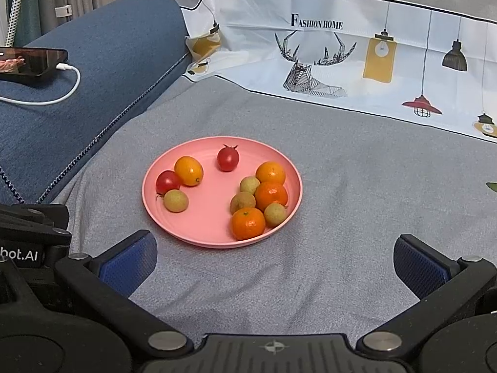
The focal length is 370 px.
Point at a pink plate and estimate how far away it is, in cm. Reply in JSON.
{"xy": [204, 224], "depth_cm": 42.0}
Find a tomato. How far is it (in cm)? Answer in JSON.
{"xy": [229, 155], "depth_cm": 49.3}
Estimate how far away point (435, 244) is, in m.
0.406
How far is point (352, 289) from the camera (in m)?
0.357
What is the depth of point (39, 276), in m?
0.078
